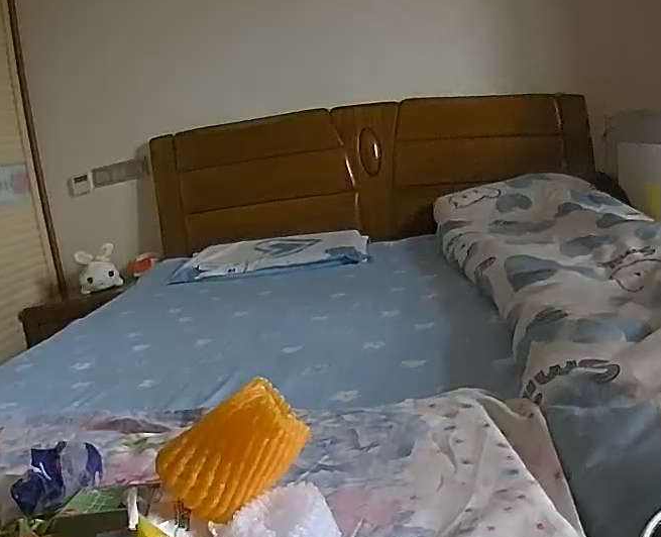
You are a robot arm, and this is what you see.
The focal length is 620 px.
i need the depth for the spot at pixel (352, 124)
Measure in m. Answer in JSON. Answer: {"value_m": 2.46}
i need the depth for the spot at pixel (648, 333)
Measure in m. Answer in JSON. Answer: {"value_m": 0.64}
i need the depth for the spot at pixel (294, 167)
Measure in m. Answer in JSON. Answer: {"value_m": 2.50}
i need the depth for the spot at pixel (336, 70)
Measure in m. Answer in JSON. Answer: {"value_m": 2.50}
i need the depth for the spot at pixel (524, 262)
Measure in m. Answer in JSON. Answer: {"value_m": 1.27}
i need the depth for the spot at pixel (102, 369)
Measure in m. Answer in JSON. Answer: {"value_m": 1.17}
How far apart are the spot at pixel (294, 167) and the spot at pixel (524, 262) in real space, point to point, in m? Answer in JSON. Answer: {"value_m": 1.40}
